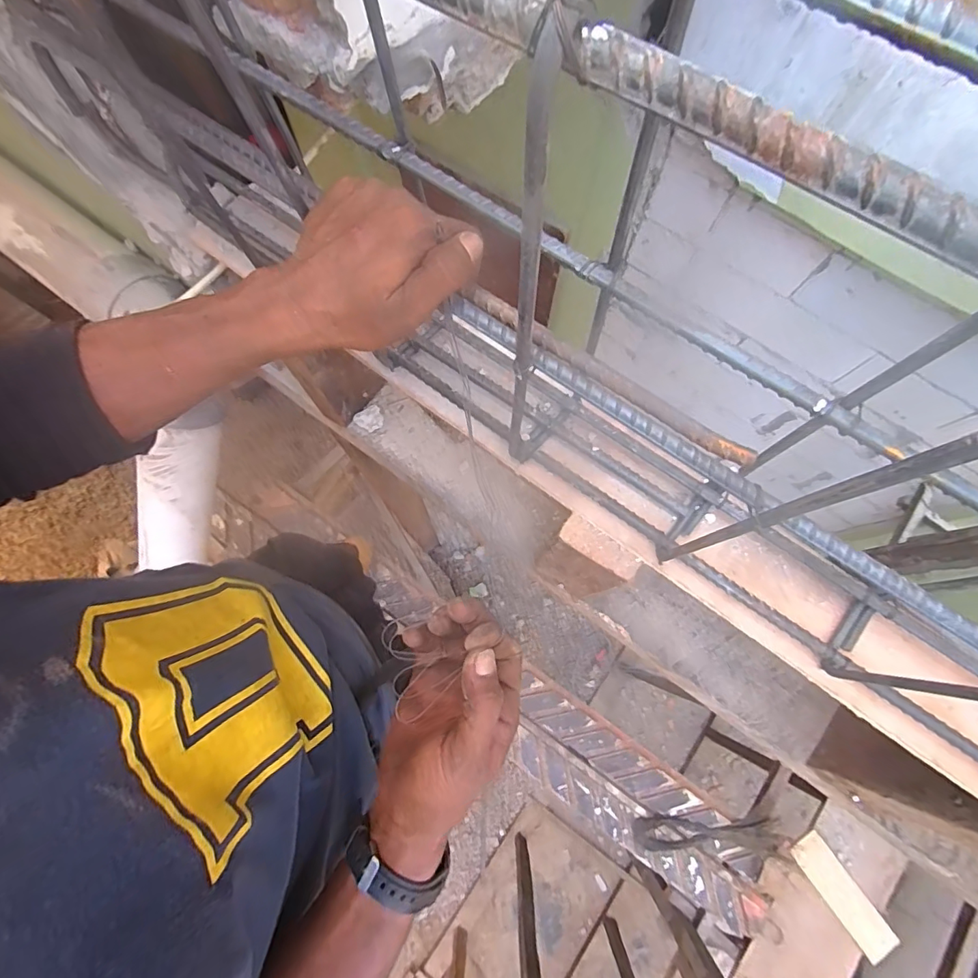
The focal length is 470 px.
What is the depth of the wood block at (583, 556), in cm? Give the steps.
Opposite edges: (560, 529), (632, 580)
Physical size: about 10.2 cm
Size in pixels = sqrt((632 - 560)^2 + (580 - 529)^2) = 88 px
Depth = focal length * physical size / size in pixels = 470 * 10.2 / 88 = 54.5 cm
